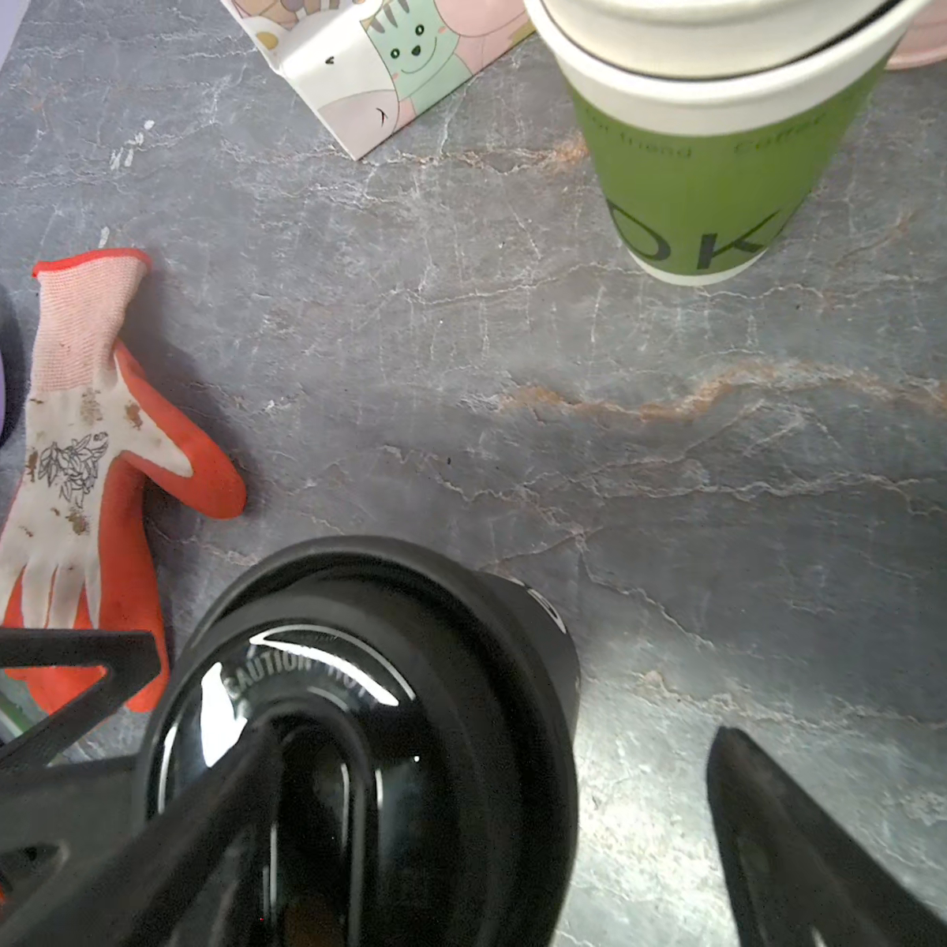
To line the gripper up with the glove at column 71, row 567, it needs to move 0.198 m to the left.
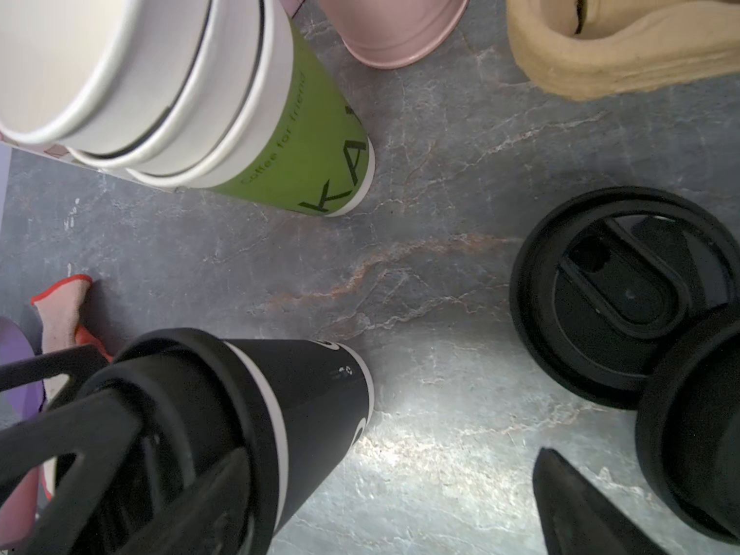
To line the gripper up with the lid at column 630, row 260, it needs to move 0.097 m to the right.
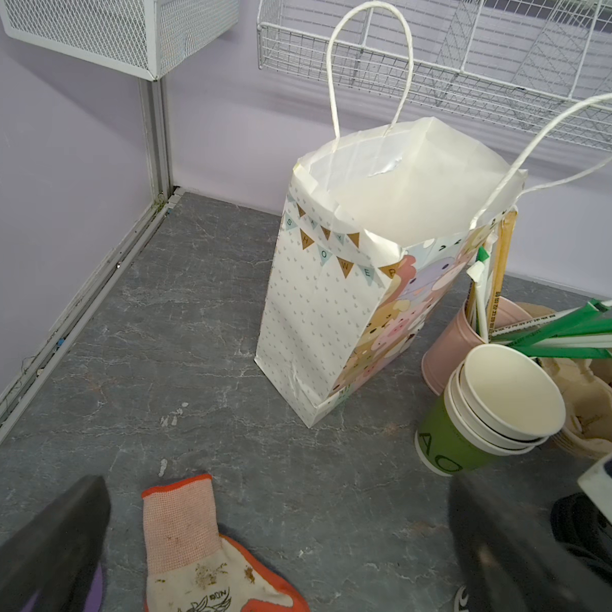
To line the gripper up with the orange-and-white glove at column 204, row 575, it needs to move 0.056 m to the left.
